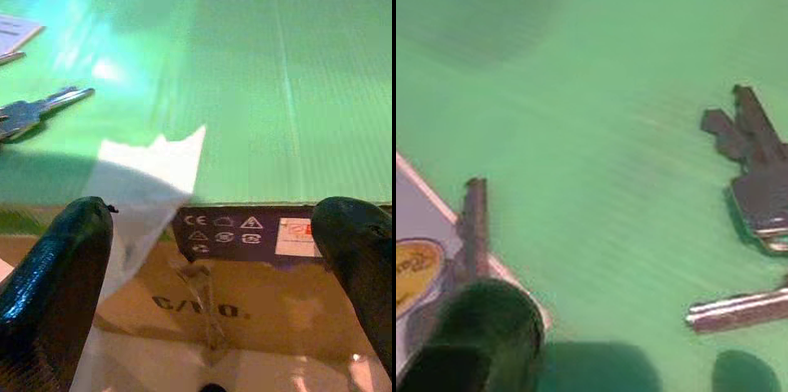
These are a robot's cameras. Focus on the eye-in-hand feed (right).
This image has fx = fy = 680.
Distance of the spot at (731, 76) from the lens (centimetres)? approx. 18.8 centimetres
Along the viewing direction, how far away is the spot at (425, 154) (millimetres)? approx. 179 millimetres
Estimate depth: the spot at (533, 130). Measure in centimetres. approx. 18.1 centimetres
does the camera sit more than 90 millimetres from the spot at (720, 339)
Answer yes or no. yes
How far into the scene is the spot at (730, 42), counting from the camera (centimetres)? approx. 19.6 centimetres
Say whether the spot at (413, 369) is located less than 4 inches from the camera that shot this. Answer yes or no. yes
